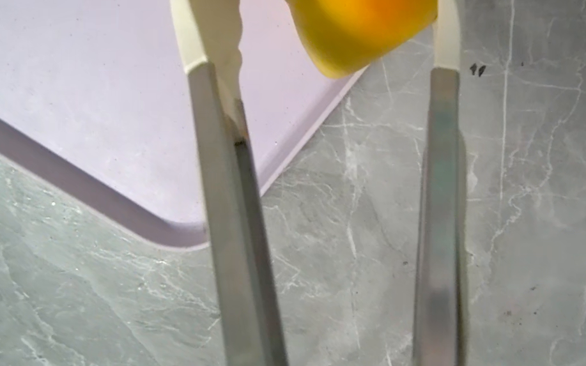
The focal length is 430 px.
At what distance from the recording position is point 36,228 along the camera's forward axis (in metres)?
0.24

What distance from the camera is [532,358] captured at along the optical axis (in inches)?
12.16

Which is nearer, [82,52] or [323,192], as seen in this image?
[82,52]

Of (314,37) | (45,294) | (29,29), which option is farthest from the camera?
(45,294)

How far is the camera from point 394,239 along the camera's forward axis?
0.26m

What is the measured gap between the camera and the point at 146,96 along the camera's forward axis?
0.703 ft

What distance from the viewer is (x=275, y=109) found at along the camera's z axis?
0.722 ft

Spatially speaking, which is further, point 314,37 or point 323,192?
point 323,192

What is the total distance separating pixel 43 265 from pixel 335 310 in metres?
0.17

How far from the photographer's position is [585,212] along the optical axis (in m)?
0.26

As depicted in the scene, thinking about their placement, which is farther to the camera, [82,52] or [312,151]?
[312,151]

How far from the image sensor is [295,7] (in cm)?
12.5

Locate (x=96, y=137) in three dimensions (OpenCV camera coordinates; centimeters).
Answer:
(-9.1, -2.1, 22.1)

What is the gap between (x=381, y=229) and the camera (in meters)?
0.26

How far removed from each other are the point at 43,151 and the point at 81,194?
2.5cm

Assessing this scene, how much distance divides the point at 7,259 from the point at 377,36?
0.742ft

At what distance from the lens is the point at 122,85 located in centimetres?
21.2

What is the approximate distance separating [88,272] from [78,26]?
0.405 feet

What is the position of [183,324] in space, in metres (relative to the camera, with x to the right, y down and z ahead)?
(-0.063, 0.080, 0.273)

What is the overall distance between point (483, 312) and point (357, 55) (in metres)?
0.23

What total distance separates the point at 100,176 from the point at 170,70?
6.3 centimetres

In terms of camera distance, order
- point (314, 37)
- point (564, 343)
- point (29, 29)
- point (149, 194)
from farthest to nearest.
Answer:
point (564, 343) → point (149, 194) → point (29, 29) → point (314, 37)

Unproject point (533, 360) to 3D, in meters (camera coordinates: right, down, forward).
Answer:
(0.185, 0.127, 0.310)
